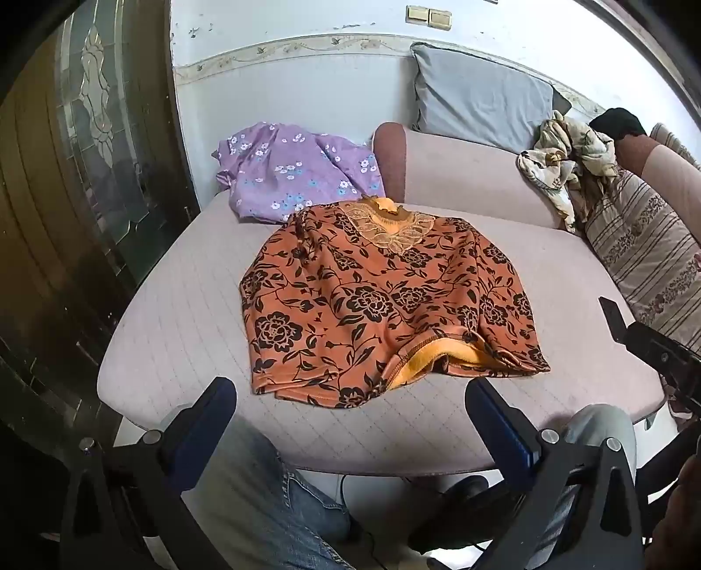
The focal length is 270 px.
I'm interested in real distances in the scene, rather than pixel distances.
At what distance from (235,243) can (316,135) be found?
1.523ft

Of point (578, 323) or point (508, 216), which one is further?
point (508, 216)

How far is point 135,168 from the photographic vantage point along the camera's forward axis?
64.7 cm

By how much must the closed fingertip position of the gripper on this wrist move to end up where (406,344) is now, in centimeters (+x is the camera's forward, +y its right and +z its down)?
(20.0, 7.1, 2.3)

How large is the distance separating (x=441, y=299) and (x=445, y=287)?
50 mm

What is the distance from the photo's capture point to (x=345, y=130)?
0.87 metres

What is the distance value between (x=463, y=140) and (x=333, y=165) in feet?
1.51

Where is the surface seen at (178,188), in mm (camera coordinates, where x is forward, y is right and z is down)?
(901, -730, -466)

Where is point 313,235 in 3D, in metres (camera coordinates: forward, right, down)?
(0.501, -0.070, -0.120)

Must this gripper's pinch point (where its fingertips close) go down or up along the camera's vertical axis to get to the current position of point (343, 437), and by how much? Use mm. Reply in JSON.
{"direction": "down", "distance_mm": 144}

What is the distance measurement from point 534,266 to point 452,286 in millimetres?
328

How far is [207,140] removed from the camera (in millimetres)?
900

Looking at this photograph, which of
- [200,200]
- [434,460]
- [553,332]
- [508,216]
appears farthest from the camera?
[200,200]

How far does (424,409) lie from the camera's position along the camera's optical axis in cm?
33.9

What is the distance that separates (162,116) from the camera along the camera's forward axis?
66.7 cm

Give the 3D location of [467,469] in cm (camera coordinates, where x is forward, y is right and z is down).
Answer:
(27.4, 15.3, 22.2)

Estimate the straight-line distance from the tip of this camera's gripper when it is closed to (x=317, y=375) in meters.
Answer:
0.22

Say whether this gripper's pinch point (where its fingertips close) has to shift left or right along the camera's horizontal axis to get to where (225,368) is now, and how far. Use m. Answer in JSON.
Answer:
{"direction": "left", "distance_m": 0.194}

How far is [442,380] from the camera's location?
1.205ft

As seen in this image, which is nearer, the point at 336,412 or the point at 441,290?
the point at 336,412

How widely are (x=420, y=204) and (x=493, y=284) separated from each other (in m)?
0.40

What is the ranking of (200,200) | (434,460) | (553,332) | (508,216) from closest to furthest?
(434,460), (553,332), (508,216), (200,200)

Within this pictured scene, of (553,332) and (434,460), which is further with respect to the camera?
(553,332)

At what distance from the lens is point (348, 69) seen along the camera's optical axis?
0.70m

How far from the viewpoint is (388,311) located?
1.305 ft

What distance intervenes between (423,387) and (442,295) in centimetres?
15.7

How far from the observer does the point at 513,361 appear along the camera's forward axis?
34.1cm
